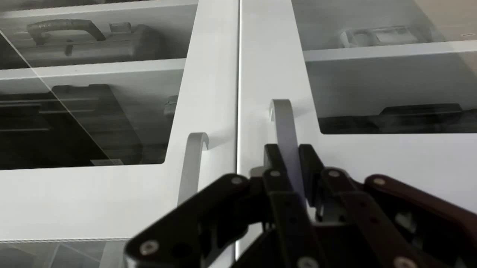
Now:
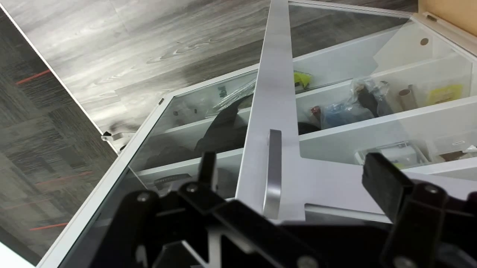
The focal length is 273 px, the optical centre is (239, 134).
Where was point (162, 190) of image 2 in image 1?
[45, 49]
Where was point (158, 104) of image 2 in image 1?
out of view
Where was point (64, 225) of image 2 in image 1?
out of view
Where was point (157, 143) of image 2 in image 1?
out of view
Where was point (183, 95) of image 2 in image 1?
out of view
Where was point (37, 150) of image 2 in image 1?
out of view
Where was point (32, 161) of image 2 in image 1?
out of view
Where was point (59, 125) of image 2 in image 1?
out of view
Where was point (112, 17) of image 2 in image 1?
out of view
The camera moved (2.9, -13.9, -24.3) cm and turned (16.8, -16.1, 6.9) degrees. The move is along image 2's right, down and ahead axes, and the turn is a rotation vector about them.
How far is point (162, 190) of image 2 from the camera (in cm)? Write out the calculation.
Match in image 1: (45, 49)
Lens distortion: small
Corrected for the turn = (45, 49) rotated by (-16.8, 16.1, -6.9) degrees = (145, 153)
Parallax in y = 153 - 190 = -37 px
Pixels from centre = 153 - 134 = 19 px
Depth = (focal length × move down - pixels from centre × move ahead) / parallax = (273 × (-13.9) - 19 × (-24.3)) / (-37) = (-3794.7 - (-461.7)) / (-37) = -3333 / (-37) = 90.1 cm
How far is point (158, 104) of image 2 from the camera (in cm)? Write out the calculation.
Match in image 1: out of view, so can't triangulate
Estimated depth ≈ 136.5 cm
